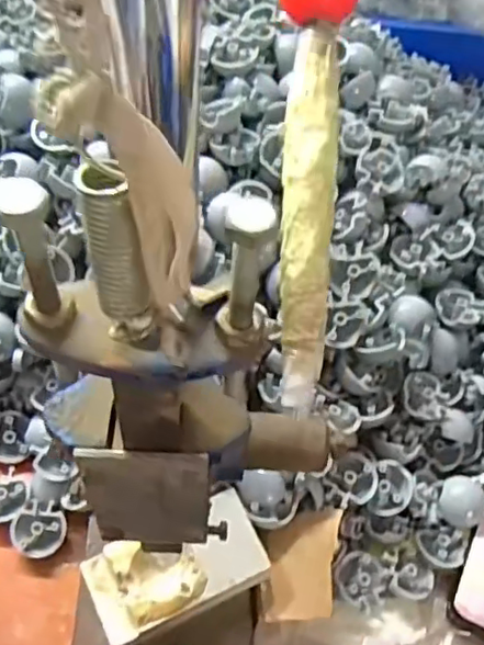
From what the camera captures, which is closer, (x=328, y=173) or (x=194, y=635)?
(x=328, y=173)

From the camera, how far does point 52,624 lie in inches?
16.86

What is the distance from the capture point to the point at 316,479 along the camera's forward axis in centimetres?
44.1

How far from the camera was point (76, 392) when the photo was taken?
0.881ft

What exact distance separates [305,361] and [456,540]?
0.794ft

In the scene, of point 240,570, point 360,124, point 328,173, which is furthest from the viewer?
point 360,124

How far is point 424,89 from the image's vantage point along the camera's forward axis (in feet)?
2.086

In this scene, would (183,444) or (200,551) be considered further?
(200,551)

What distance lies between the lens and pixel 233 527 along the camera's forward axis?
1.358ft

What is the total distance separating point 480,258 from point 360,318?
0.163m

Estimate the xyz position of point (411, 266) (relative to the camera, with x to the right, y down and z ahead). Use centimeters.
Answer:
(12.9, -4.2, 50.6)

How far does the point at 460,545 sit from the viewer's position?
1.503 ft

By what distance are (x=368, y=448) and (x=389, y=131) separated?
0.262 m

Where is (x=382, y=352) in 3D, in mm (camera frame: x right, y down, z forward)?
(97, 22, 452)

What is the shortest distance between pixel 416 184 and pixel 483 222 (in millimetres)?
70

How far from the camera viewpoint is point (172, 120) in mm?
266

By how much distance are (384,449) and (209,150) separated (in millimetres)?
258

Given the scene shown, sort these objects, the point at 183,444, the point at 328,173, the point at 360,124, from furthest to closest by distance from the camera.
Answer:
the point at 360,124 > the point at 328,173 > the point at 183,444

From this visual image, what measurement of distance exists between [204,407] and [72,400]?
5.3cm

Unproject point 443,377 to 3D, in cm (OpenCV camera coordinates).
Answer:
(15.5, 4.3, 50.1)

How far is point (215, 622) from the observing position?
406 mm

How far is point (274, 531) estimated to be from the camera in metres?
0.439

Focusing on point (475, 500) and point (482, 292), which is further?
point (482, 292)
